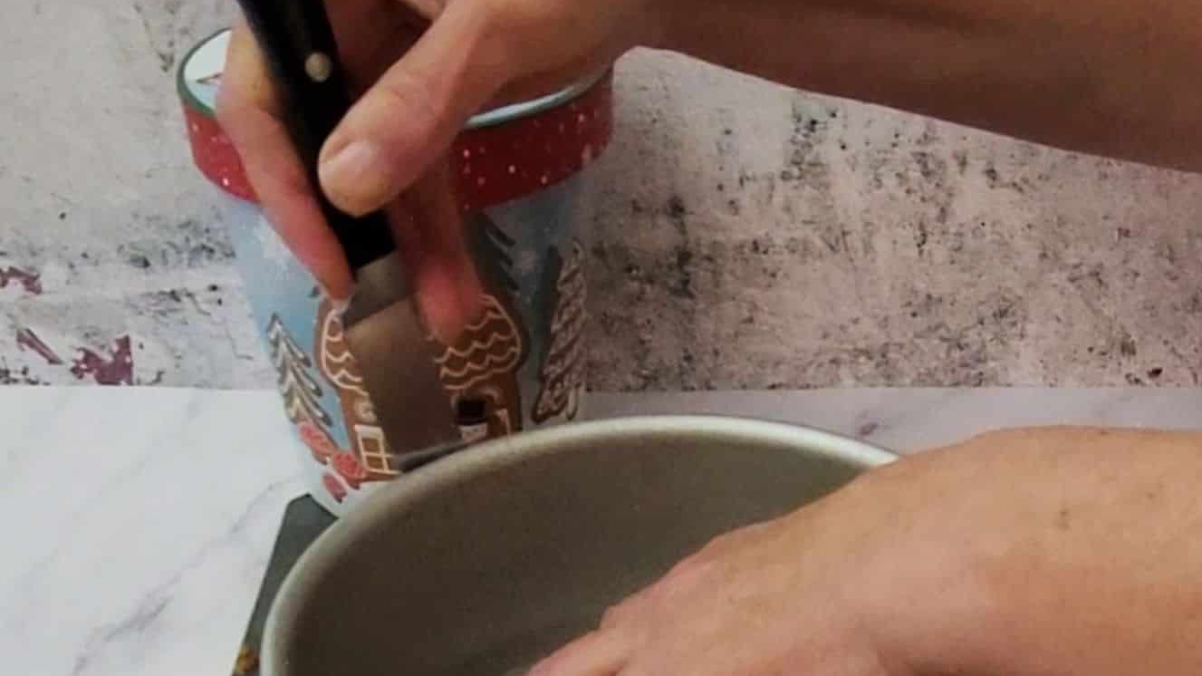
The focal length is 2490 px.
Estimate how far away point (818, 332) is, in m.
0.908
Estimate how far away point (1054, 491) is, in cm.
56.1
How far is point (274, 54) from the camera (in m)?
0.633
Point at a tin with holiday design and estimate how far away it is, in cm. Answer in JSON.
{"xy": [505, 255], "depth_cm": 79.0}
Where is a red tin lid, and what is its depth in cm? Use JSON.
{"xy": [477, 150], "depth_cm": 76.0}
